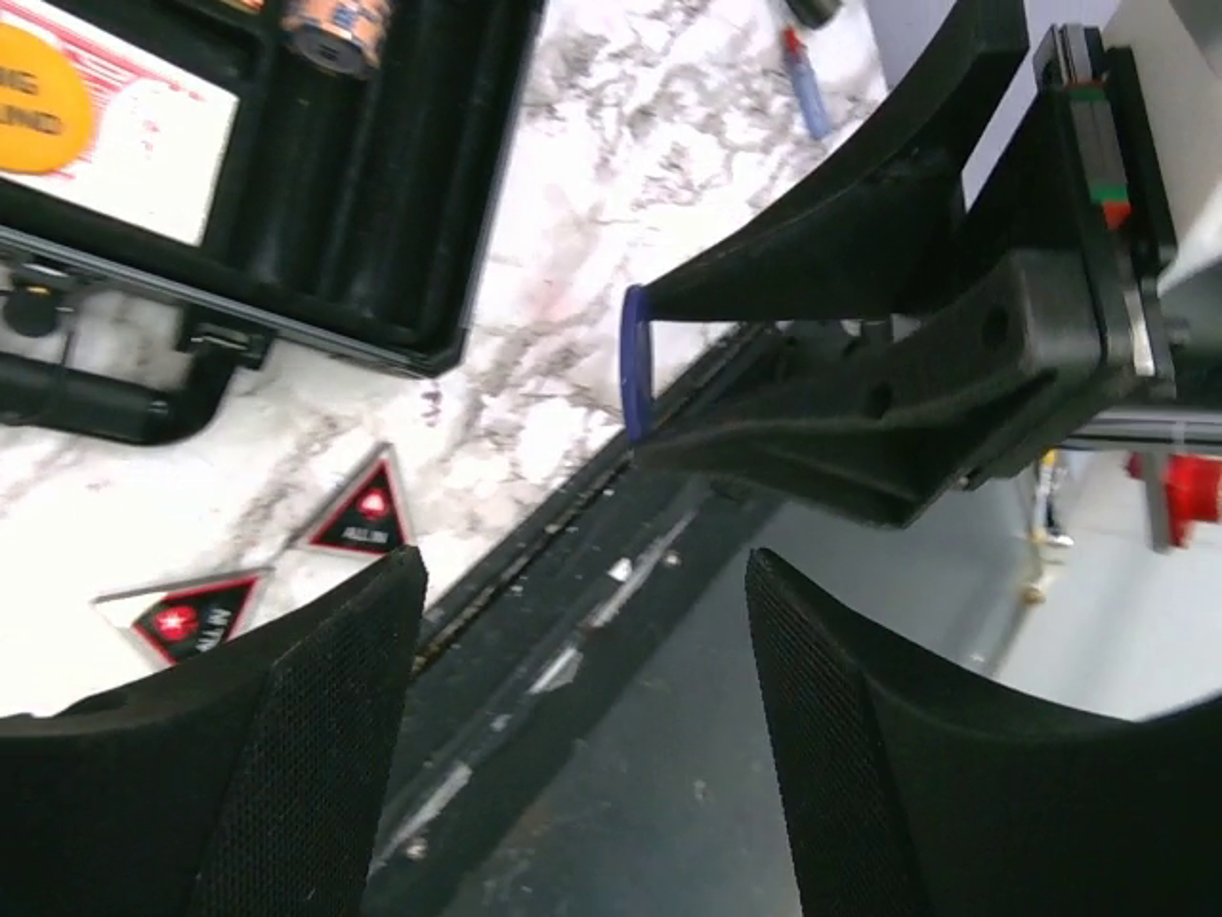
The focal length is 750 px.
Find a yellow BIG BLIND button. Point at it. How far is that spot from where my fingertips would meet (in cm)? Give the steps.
Where the fingertips would meet: pixel (583, 562), depth ≈ 14.9 cm
Yellow BIG BLIND button: pixel (44, 96), depth ≈ 26.4 cm
Forward = object depth - fingertip depth = 26.4 - 14.9 = 11.5 cm
Right of the fingertips ≈ -19.7 cm
Down from the fingertips ≈ -15.1 cm
Total distance = √(forward² + right² + down²) = √(11.5² + (-19.7)² + (-15.1)²) = 27.4 cm
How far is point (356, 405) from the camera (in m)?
0.38
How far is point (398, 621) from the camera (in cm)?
12.9
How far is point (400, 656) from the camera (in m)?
0.13
